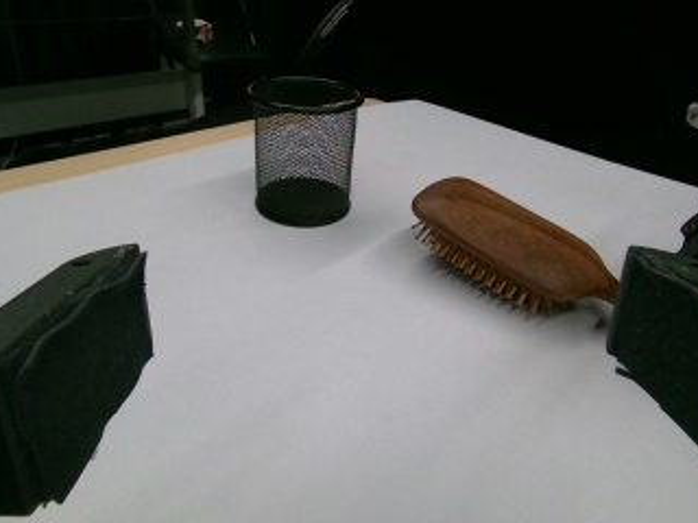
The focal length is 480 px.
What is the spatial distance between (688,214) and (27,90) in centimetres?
176.7

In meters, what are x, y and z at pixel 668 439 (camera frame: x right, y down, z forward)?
(0.164, 0.092, 0.241)

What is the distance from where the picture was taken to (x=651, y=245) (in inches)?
16.30

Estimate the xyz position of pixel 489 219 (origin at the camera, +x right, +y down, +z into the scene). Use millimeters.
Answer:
(97, -29, 326)

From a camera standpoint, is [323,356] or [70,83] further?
[70,83]

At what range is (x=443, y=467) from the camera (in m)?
0.219

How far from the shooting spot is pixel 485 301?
325mm

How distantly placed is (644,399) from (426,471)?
139mm

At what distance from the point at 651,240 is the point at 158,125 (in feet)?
7.026

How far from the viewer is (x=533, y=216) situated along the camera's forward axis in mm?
338

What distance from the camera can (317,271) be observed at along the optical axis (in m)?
0.340

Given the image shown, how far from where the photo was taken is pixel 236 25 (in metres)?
2.315

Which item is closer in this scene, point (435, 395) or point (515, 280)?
point (435, 395)

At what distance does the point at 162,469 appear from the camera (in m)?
0.207

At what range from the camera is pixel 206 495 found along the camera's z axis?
19.9cm

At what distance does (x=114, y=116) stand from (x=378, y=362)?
1753 mm

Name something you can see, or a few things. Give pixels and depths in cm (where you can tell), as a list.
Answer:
- hairbrush [496,238]: 31.8 cm
- mesh cup [304,149]

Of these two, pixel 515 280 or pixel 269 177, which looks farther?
pixel 269 177
